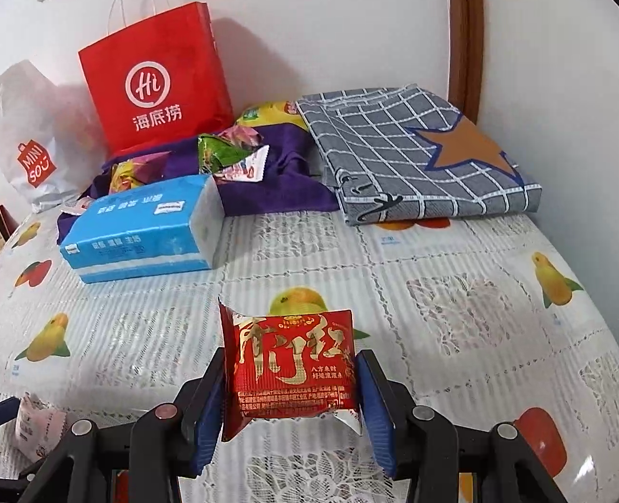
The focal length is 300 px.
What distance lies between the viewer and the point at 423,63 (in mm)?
486

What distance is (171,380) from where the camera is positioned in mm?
164

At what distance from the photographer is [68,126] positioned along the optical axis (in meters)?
0.369

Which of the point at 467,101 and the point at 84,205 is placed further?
the point at 467,101

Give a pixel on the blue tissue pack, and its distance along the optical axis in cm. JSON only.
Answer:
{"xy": [146, 233], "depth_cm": 21.2}

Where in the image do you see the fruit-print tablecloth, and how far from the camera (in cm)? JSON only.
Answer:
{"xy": [433, 290], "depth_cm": 21.3}

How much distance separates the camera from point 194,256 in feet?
0.765

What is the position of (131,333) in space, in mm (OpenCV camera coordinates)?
(-143, 63, 199)

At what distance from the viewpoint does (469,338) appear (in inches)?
6.91

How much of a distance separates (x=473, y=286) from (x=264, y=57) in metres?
0.514

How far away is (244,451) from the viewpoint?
0.133 m

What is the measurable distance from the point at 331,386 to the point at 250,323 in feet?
0.126

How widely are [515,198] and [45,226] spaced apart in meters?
0.716

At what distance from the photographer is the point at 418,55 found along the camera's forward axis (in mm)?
474

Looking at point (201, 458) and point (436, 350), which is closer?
point (201, 458)

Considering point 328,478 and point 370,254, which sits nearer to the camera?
point 328,478

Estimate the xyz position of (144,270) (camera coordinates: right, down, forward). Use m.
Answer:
(-0.152, 0.015, 0.241)

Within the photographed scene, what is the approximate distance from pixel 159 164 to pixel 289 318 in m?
0.313

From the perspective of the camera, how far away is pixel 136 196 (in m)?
0.247
